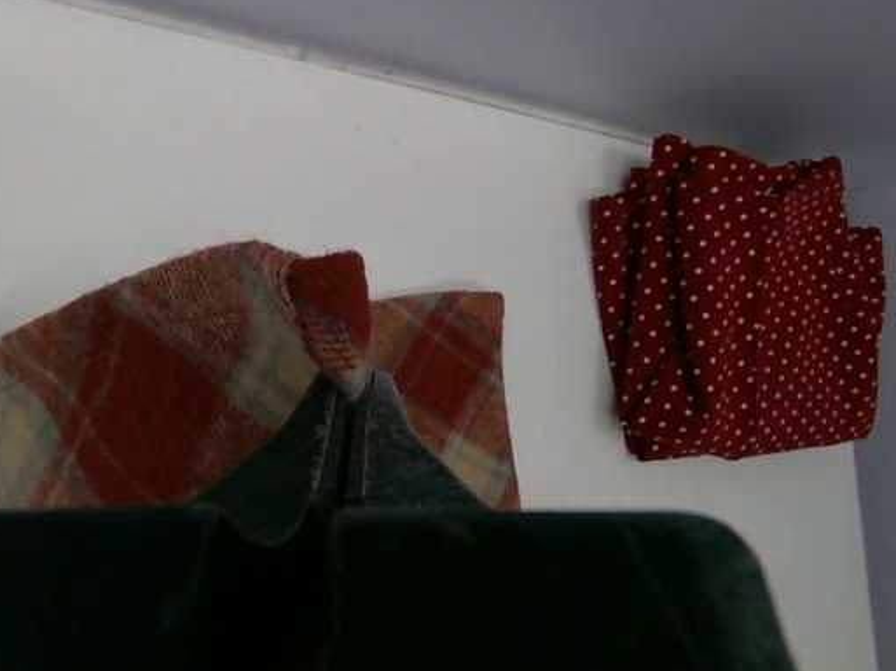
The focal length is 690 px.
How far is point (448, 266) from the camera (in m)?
0.40
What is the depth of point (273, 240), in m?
0.35
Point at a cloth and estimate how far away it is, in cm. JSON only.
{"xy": [741, 285], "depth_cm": 43.7}
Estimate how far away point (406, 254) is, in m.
0.39
